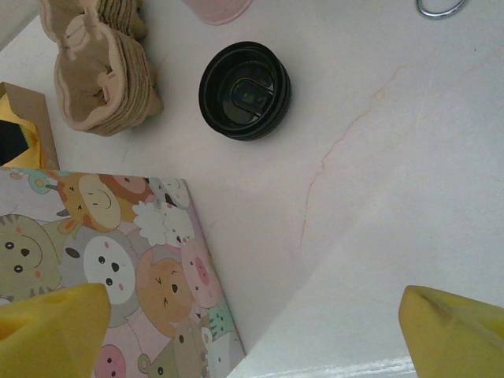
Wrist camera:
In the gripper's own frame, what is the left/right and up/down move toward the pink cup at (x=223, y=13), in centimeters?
Left: 3.4 centimeters, up: 9.2 centimeters
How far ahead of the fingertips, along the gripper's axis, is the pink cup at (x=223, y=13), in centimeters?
Approximately 31.6 centimeters
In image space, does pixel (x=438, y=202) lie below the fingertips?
No
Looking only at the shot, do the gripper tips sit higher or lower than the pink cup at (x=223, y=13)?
Lower
